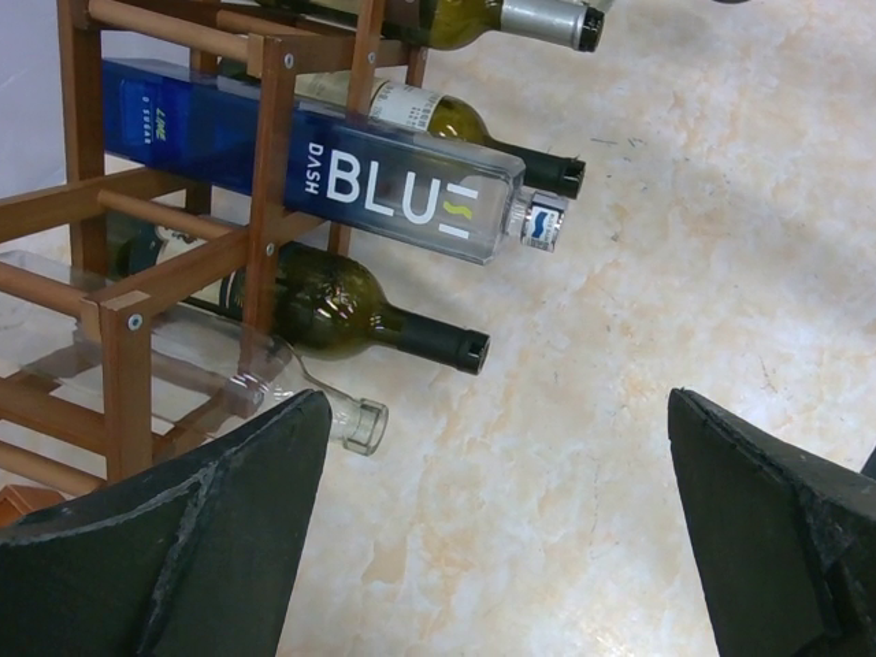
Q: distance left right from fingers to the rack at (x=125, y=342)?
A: left by 6.3 in
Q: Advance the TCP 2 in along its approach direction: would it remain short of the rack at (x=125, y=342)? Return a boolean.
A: true
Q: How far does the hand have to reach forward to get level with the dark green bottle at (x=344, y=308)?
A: 7.2 in
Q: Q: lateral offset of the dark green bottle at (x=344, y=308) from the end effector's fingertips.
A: left by 4.0 in
